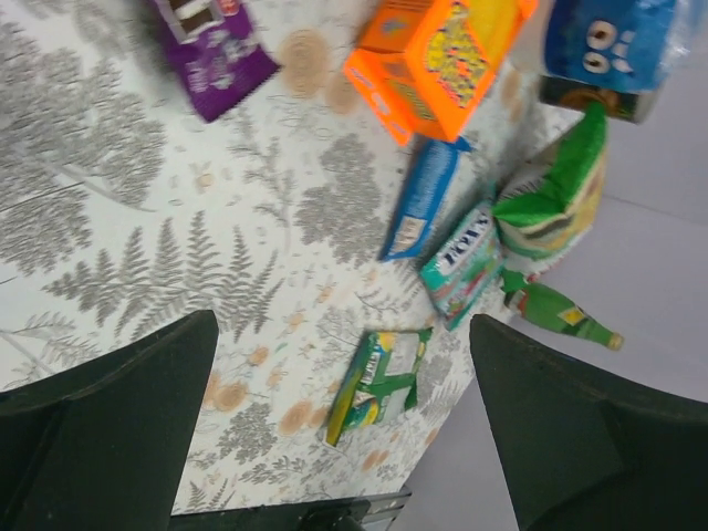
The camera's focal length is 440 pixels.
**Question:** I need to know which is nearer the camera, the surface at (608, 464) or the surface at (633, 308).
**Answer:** the surface at (608, 464)

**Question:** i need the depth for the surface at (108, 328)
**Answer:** 24.8 centimetres

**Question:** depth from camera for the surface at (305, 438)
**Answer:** 47.2 centimetres

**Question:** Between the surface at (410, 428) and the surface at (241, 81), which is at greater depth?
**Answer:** the surface at (410, 428)

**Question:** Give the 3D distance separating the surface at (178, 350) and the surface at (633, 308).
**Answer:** 92.0 centimetres

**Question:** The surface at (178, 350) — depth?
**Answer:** 11.7 centimetres

